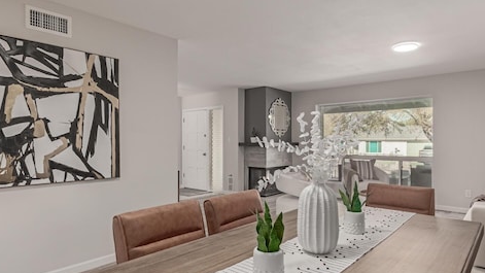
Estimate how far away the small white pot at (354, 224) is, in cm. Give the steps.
Edge pixels: (353, 211), (353, 234)
Real span ≈ 11.8 cm
Span in pixels = 234 - 211 = 23 px
Focal length ≈ 320 px
Distance = focal length * real span / span in pixels = 320 * 11.8 / 23 = 164.2 cm
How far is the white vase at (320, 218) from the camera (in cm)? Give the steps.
Edge pixels: (317, 182), (317, 255)
Real span ≈ 30.3 cm
Span in pixels = 255 - 182 = 73 px
Distance = focal length * real span / span in pixels = 320 * 30.3 / 73 = 132.8 cm
